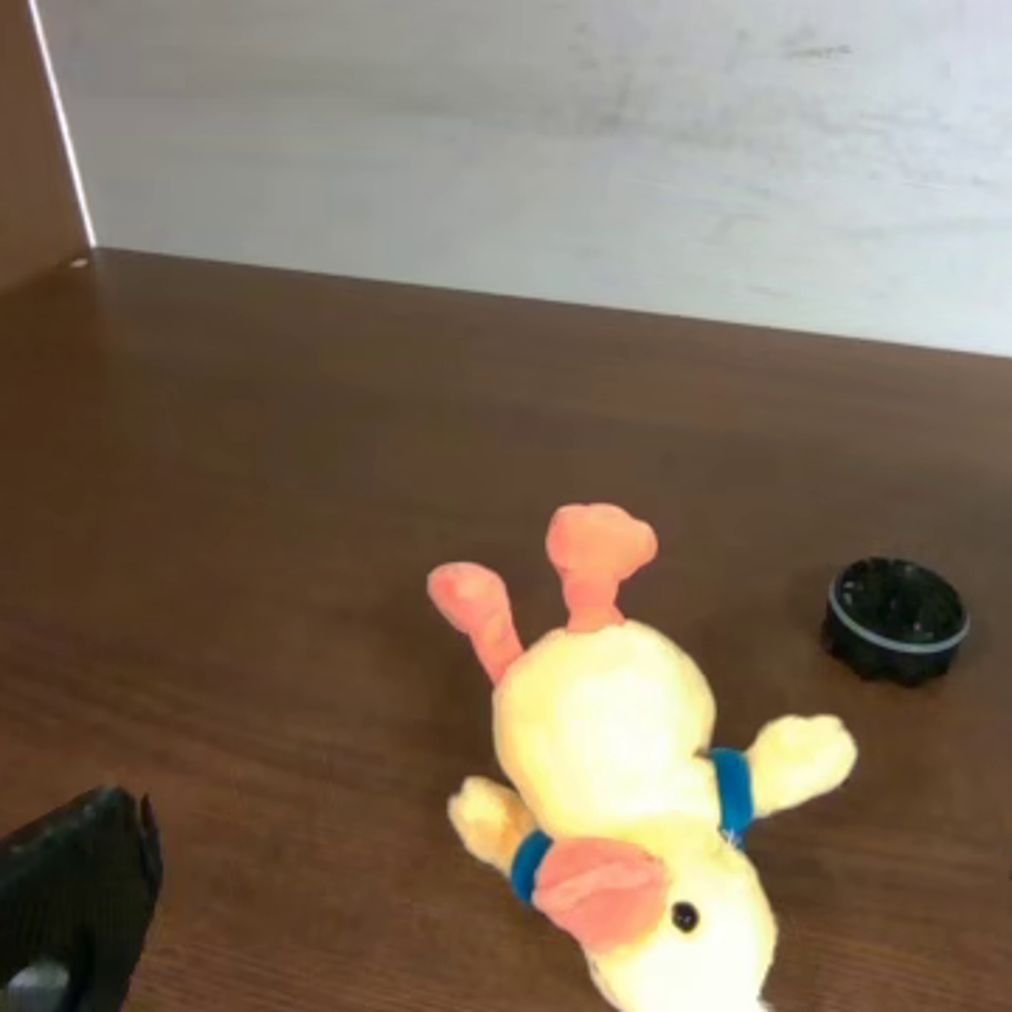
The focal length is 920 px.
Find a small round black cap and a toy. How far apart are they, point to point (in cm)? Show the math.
Small round black cap: pixel (900, 622), depth ≈ 35.2 cm
Toy: pixel (611, 839), depth ≈ 22.8 cm
Offset across the image ≈ 12.0 cm
Depth offset = 35.2 − 22.8 = 12.4 cm
Distance = √(offset across the image² + depth offset²) = √(12.0² + 12.4²) = 17.3 cm
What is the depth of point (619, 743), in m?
0.249
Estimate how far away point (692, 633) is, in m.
0.366
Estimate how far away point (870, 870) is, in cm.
28.1
